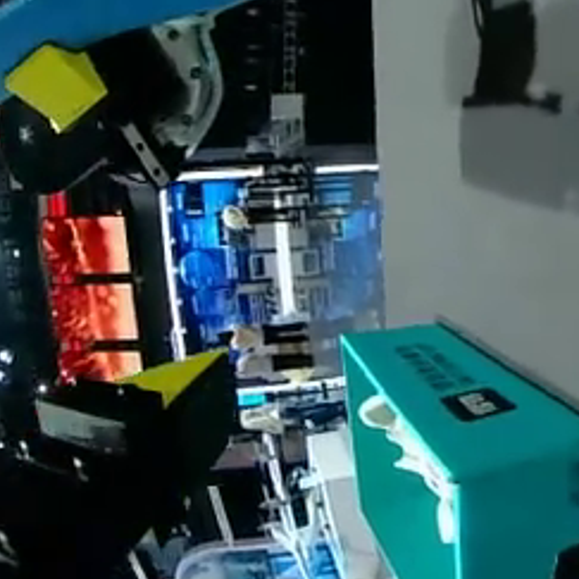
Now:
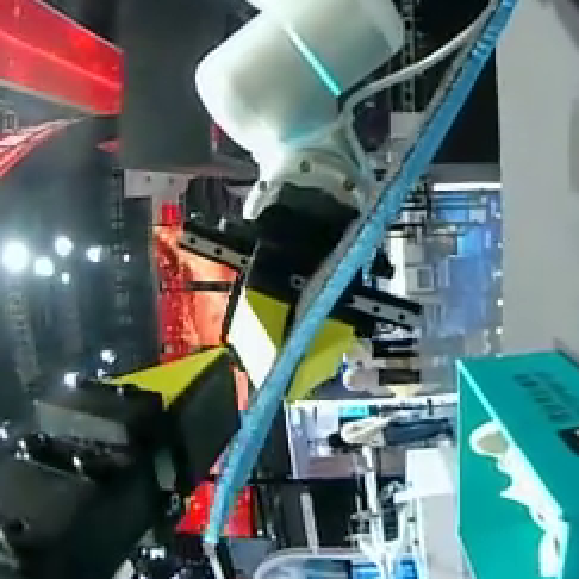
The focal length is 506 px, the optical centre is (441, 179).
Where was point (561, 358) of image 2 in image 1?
[441, 330]
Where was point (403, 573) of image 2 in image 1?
[320, 558]
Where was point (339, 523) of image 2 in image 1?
[249, 513]
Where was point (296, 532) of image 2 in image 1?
[209, 526]
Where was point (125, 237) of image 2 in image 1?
[13, 231]
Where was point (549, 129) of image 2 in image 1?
[422, 105]
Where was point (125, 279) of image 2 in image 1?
[16, 276]
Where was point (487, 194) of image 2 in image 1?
[368, 175]
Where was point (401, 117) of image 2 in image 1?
[282, 99]
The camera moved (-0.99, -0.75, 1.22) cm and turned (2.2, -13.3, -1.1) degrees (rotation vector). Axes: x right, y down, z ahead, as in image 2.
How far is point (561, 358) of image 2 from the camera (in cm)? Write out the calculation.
Match in image 1: (441, 330)
Lens distortion: too large to triangulate
Estimated depth ≈ 62.4 cm
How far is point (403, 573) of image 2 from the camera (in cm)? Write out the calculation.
Match in image 1: (320, 558)
Lens distortion: too large to triangulate
Estimated depth ≈ 402.6 cm
